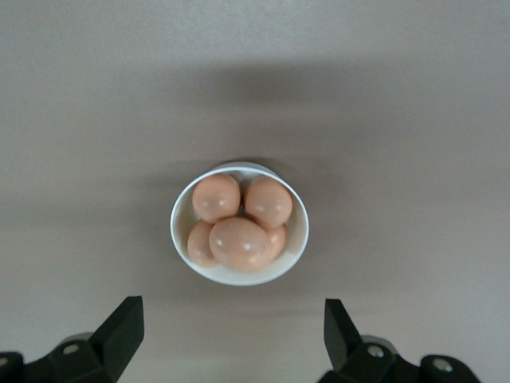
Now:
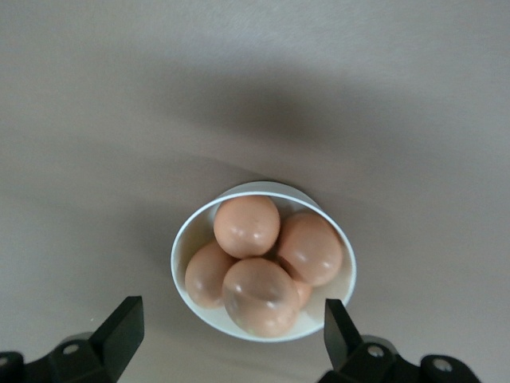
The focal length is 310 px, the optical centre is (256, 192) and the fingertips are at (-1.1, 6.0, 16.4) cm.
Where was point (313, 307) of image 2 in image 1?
[290, 245]
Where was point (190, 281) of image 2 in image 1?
[192, 252]
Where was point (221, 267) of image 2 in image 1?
[209, 234]
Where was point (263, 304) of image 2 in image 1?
[242, 248]
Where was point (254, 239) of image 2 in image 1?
[221, 206]
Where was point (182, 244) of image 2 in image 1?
[178, 224]
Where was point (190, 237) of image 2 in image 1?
[182, 219]
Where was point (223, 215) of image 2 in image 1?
[196, 195]
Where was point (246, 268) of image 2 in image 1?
[222, 227]
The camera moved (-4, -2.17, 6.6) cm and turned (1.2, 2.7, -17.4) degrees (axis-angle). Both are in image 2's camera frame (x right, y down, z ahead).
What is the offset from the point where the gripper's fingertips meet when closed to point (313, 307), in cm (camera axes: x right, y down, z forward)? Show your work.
In image 1: (290, 245)
Lens distortion: small
With the camera's turn undone = (290, 245) rotated by (-1.2, -2.7, 17.4) degrees = (257, 257)
Shift in x = 257 - 313 = -56 px
Pixels from centre = 257 - 256 = 1 px
Depth = (focal length · move right - pixels from centre · move ahead) / shift = (310 · (-4) - 1 · 6.6) / (-56) = (-1240 - 6.6) / (-56) = -1246.6 / (-56) = 22.3 cm
Right of the camera = (x - centre x) · depth / focal length = (313 - 256) · 22.3 / 310 = 4.1 cm
Down from the camera = (y - centre y) · depth / focal length = (307 - 192) · 22.3 / 310 = 8.3 cm
Offset = (right, down, depth) - fingertips = (4.1, 8.3, 22.3) - (-1.1, 6.0, 16.4) = (5.2, 2.3, 5.9) cm
Between the fingers? no
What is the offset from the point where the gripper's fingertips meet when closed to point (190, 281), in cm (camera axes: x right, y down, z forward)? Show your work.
In image 1: (192, 252)
Lens distortion: small
With the camera's turn undone = (192, 252) rotated by (-1.2, -2.7, 17.4) degrees = (160, 235)
Shift in y = 235 - 281 = -46 px
Pixels from centre = 235 - 192 = 43 px
Depth = (focal length · move down - pixels from centre · move ahead) / shift = (310 · (-2.17) - 43 · 6.6) / (-46) = (-672.7 - 283.8) / (-46) = -956.5 / (-46) = 20.8 cm
Right of the camera = (x - centre x) · depth / focal length = (190 - 256) · 20.8 / 310 = -4.4 cm
Down from the camera = (y - centre y) · depth / focal length = (281 - 192) · 20.8 / 310 = 6.0 cm
Offset = (right, down, depth) - fingertips = (-4.4, 6.0, 20.8) - (-1.1, 6.0, 16.4) = (-3.3, 0.0, 4.4) cm
Between the fingers? no
